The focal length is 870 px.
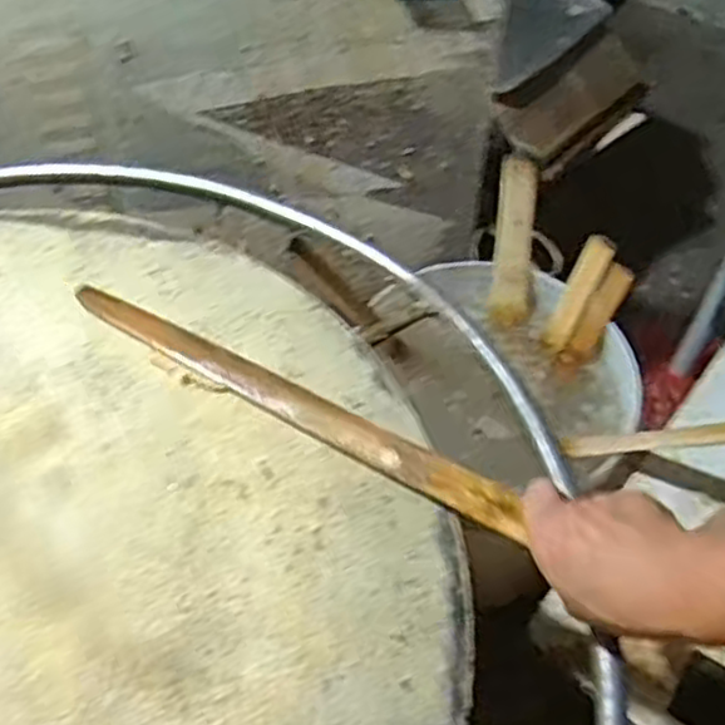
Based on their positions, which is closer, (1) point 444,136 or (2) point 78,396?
(2) point 78,396

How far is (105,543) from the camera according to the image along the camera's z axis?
553 millimetres

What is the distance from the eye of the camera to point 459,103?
0.95 meters

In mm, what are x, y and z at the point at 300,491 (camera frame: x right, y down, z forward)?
(-42, 84, 580)

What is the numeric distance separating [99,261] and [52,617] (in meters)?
0.29

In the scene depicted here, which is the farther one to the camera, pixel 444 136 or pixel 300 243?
pixel 444 136

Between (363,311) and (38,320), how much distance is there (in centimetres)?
33.8

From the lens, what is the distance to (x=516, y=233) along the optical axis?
2.999 feet

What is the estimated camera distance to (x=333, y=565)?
554 mm

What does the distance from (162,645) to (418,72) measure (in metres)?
0.65

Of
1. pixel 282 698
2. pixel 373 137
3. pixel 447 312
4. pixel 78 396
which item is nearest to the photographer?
pixel 282 698

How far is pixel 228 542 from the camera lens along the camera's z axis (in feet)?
1.82

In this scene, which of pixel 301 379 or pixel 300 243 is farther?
pixel 300 243

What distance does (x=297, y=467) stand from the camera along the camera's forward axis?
23.21 inches

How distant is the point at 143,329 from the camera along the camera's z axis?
650 mm

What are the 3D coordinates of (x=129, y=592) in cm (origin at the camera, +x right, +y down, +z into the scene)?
(-14.3, 14.0, 53.4)

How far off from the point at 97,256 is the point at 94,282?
0.03m

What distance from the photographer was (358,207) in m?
1.03

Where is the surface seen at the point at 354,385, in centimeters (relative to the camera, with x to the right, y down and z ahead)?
(-0.7, 1.6, 63.1)

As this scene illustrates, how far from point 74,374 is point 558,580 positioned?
14.19 inches

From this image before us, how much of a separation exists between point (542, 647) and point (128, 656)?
1.155ft

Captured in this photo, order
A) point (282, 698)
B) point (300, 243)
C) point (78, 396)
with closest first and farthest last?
point (282, 698) < point (78, 396) < point (300, 243)

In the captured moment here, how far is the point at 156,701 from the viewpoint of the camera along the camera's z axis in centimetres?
49.9
